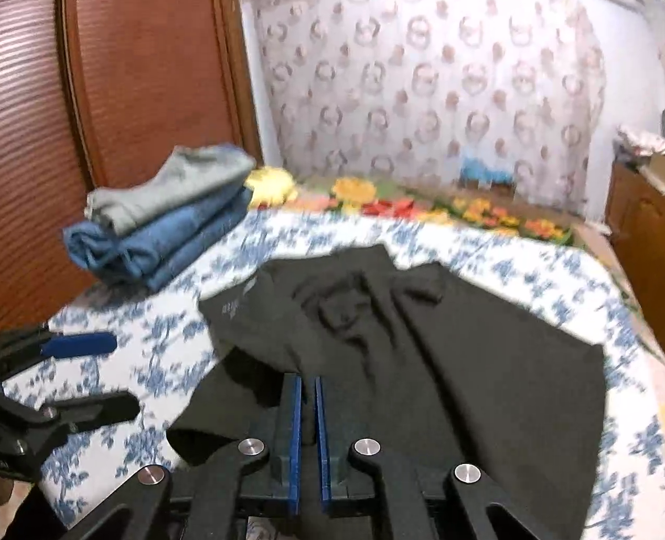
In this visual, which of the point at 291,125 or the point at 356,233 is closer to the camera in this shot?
the point at 356,233

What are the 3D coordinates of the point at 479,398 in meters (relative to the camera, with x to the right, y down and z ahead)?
(0.095, 0.079, 0.182)

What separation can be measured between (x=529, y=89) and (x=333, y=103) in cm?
125.6

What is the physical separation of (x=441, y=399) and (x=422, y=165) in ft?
6.556

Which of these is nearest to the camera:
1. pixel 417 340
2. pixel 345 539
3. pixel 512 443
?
pixel 345 539

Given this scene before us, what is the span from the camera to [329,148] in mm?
2139

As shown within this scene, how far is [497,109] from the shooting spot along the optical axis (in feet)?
5.273

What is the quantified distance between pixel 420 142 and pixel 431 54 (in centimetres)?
58.5

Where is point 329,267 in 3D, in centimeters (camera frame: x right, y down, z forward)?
(-0.3, -0.3, 32.9)

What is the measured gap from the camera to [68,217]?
0.664 meters

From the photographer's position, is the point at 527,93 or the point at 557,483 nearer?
the point at 557,483

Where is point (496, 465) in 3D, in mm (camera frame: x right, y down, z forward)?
(94, 104, 140)

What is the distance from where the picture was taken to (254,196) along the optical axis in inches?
43.23

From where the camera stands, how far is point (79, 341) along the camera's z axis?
0.165 meters

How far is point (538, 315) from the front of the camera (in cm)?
25.8

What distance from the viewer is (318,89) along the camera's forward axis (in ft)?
6.353

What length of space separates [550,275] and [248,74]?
2246 millimetres

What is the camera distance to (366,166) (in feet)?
6.919

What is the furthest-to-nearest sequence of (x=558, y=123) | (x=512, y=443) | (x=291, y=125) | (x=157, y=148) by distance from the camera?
(x=291, y=125) → (x=558, y=123) → (x=157, y=148) → (x=512, y=443)

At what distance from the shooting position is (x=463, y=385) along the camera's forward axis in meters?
0.191

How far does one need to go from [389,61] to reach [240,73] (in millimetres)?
982

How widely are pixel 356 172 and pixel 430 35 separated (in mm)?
1078

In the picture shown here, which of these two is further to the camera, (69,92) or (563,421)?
(69,92)
